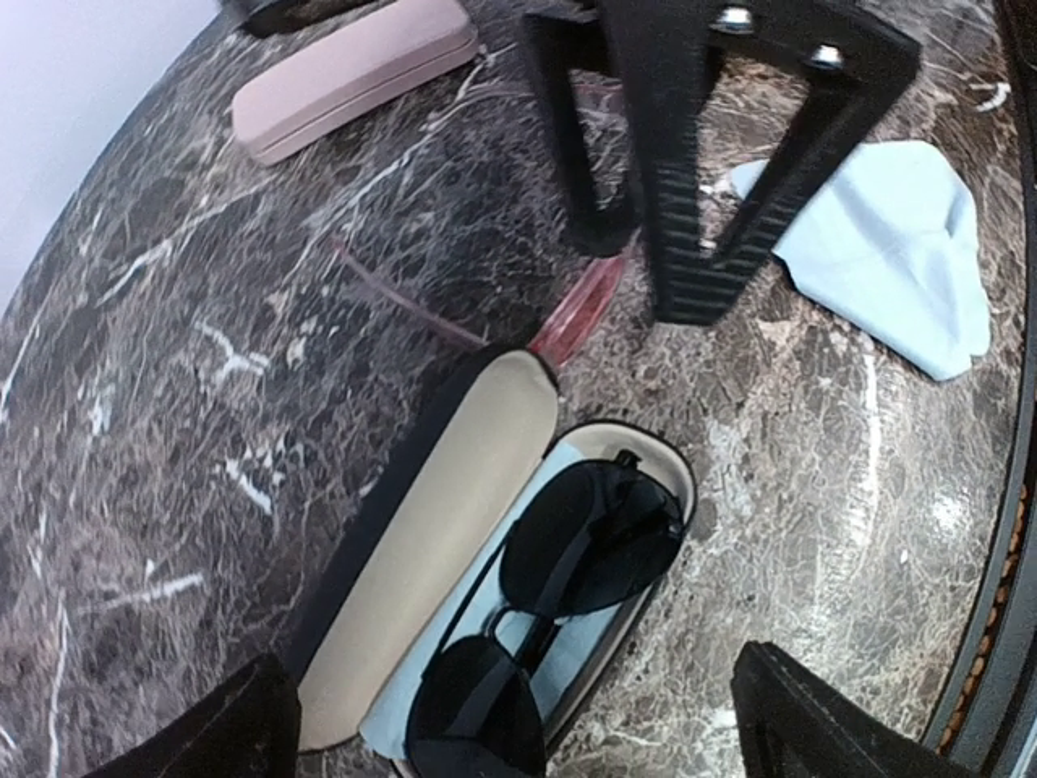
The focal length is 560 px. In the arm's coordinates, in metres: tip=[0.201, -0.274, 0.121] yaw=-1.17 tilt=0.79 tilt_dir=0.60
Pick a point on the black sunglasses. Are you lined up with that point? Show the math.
Black sunglasses: pixel (551, 595)
Where the gripper would land if it went straight down: (572, 639)
Offset right in the picture ≈ -0.005 m
Offset up in the picture ≈ 0.016 m
Picture right, in the arm's axes = (cos(yaw), sin(yaw)) = (cos(-1.17), sin(-1.17)) = (0.390, -0.921)
Picture up, in the arm's axes = (-sin(yaw), cos(yaw)) = (0.921, 0.390)
Move = offset right × picture right + offset up × picture up = -0.005 × (0.390, -0.921) + 0.016 × (0.921, 0.390) = (0.013, 0.011) m
Goal = tip + move = (0.201, -0.274) + (0.013, 0.011) = (0.214, -0.263) m
Length of the move = √(0.013² + 0.011²) = 0.017 m
Lined up (within 0.02 m)? 0.017 < 0.02, so yes
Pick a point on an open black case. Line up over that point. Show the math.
Open black case: pixel (663, 461)
Where the gripper would land if it went straight down: (572, 639)
Offset right in the picture ≈ 0.035 m
Offset up in the picture ≈ 0.061 m
Picture right, in the arm's axes = (cos(yaw), sin(yaw)) = (cos(-1.17), sin(-1.17)) = (0.390, -0.921)
Picture up, in the arm's axes = (-sin(yaw), cos(yaw)) = (0.921, 0.390)
Move = offset right × picture right + offset up × picture up = 0.035 × (0.390, -0.921) + 0.061 × (0.921, 0.390) = (0.070, -0.008) m
Goal = tip + move = (0.201, -0.274) + (0.070, -0.008) = (0.271, -0.282) m
Length of the move = √(0.070² + (-0.008)²) = 0.070 m
Lined up before moving (within 0.02 m)? 0.070 ≥ 0.02, so no
